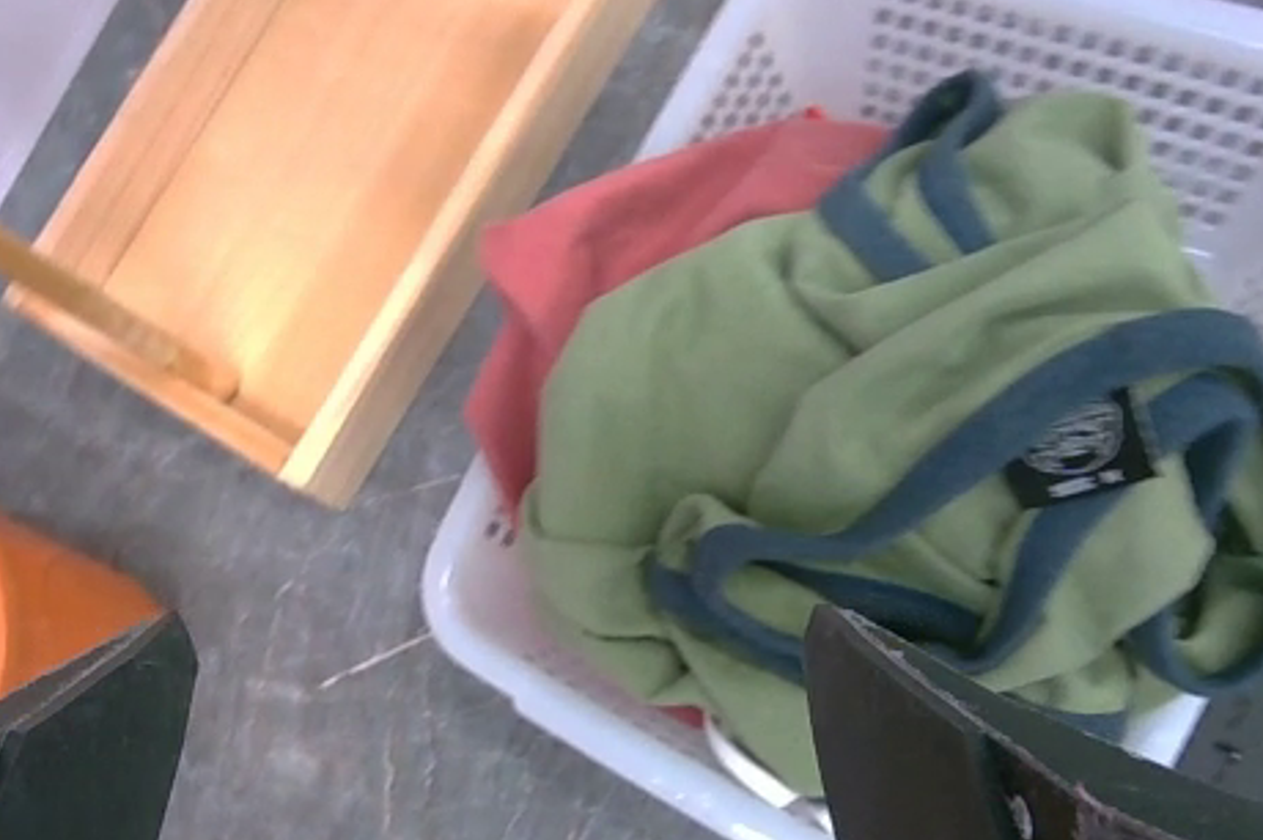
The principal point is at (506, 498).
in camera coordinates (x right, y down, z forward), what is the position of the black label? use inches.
(6.2, -0.5, 11.3)

